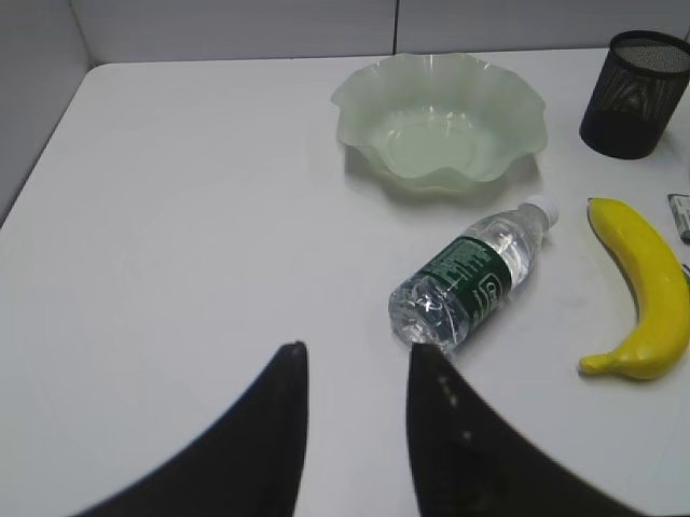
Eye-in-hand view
The bottle less wide than 30 millimeters?
No

From where this photo was taken, how far away is the bottle?
Approximately 373 millimeters

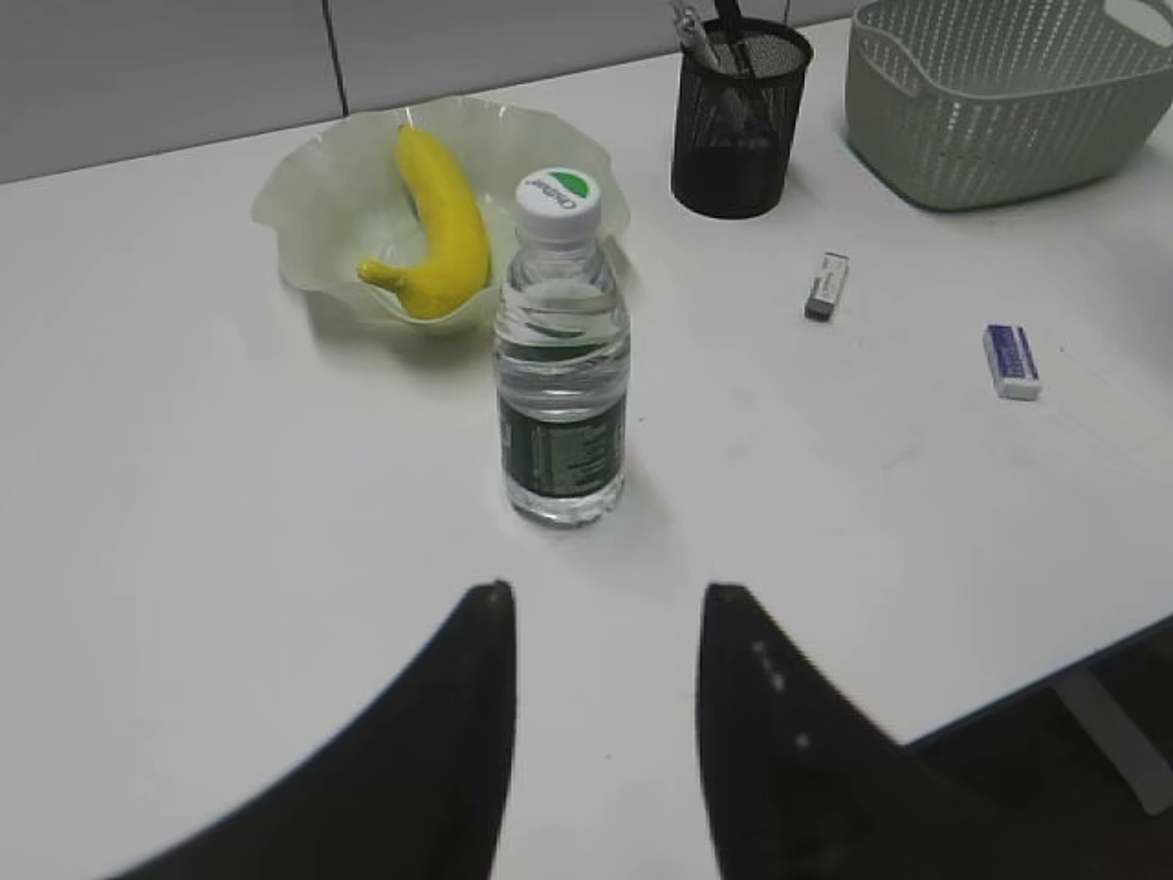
From where this photo was taken, how far away is the plate?
Approximately 556 millimeters

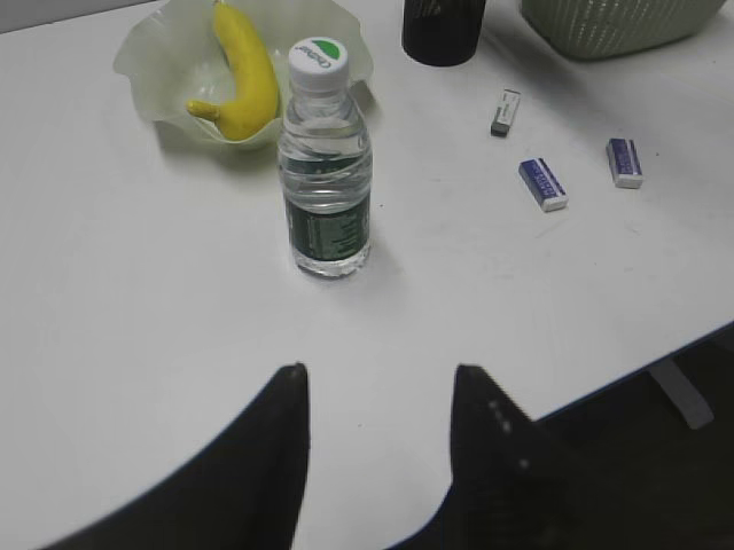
From where this photo was taken, how far away is the bottle?
Approximately 325 millimeters

